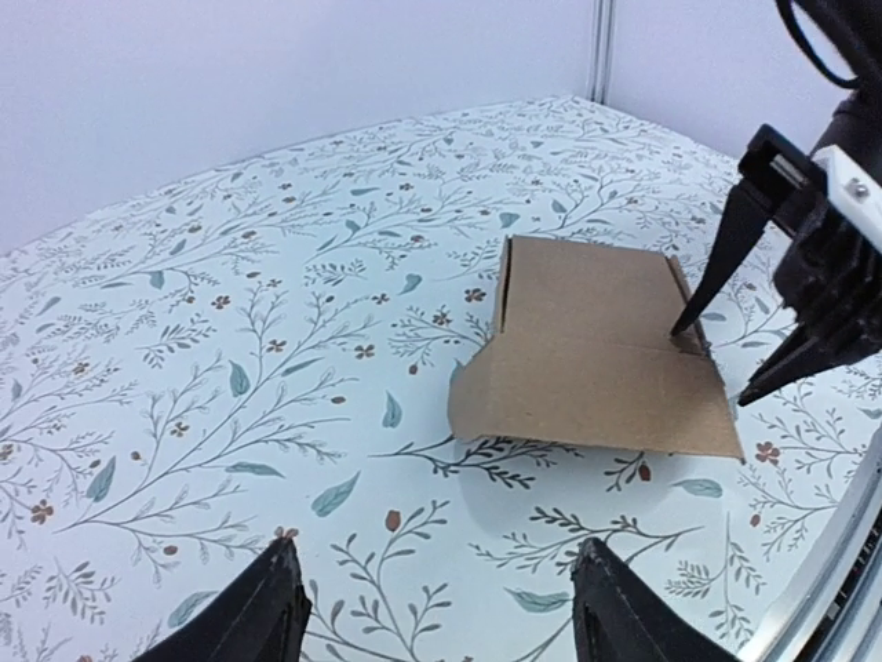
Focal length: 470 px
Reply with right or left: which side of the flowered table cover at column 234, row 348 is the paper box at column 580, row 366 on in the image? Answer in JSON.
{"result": "right"}
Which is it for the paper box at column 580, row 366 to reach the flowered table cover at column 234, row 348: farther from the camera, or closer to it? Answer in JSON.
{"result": "farther"}
